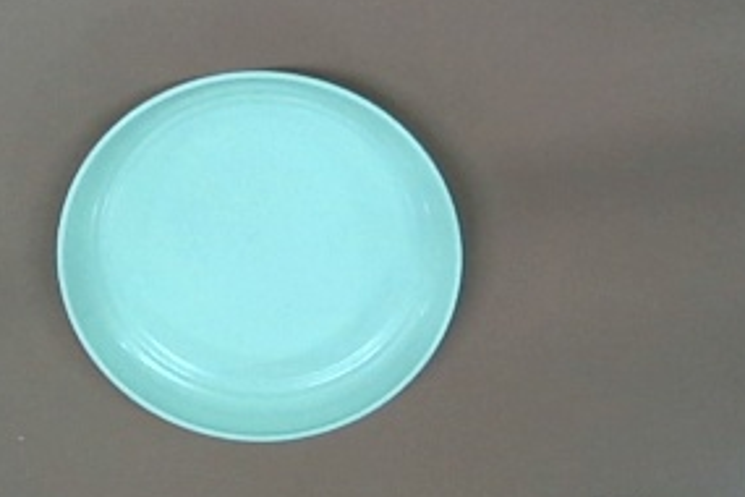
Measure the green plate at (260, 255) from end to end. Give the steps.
Actual span ~ 20.0 cm
Endpoints: (56, 256), (463, 256)
Apparent span = 463 - 56 = 407 px
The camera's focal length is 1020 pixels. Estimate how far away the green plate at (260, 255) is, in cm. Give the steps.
Depth = focal length * actual span / apparent span = 1020 * 20.0 / 407 = 50.1 cm
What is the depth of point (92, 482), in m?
0.563
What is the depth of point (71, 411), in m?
0.549
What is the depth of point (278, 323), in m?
0.532
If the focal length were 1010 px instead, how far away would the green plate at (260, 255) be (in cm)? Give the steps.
Depth = focal length * actual span / apparent span = 1010 * 20.0 / 407 = 49.6 cm
